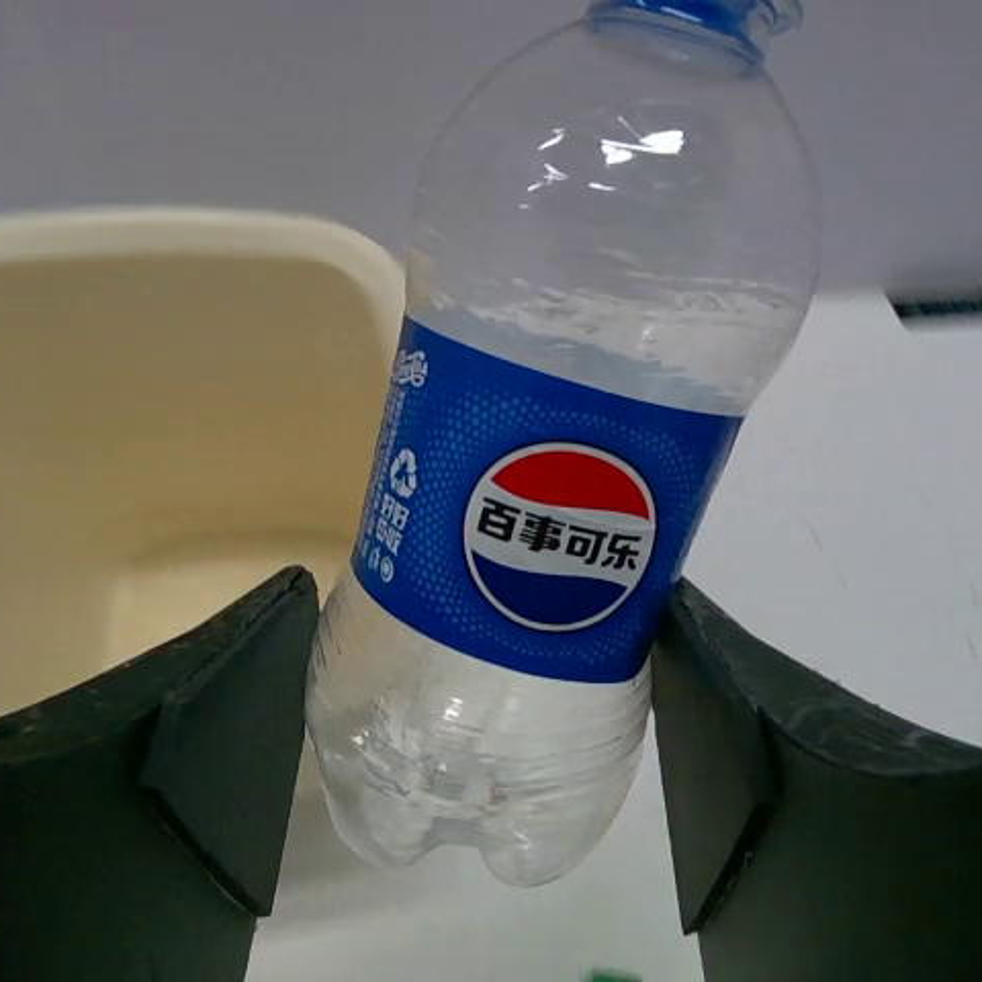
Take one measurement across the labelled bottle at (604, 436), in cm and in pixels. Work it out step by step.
Real span ~ 5.1 cm
Edge pixels: (392, 388), (723, 463)
Apparent span = sqrt((723 - 392)**2 + (463 - 388)**2) = 339 px
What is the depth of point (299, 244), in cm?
32.1
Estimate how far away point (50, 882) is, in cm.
6.4
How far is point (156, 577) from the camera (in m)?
0.521
